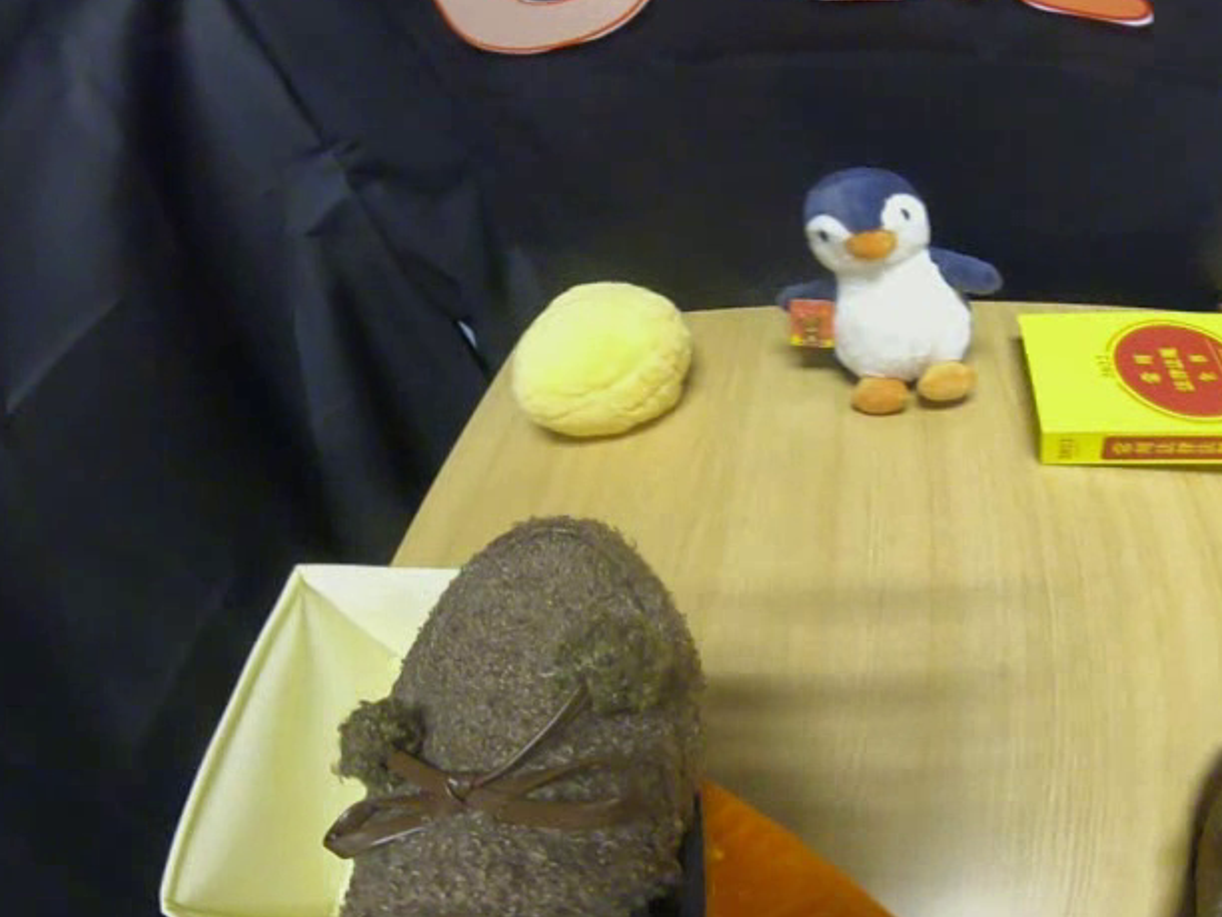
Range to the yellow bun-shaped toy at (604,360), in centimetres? 55 cm
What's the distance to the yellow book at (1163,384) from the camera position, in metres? 0.41 m
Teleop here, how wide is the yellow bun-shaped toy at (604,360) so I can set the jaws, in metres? 0.16 m
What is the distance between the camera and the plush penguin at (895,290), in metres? 0.48 m
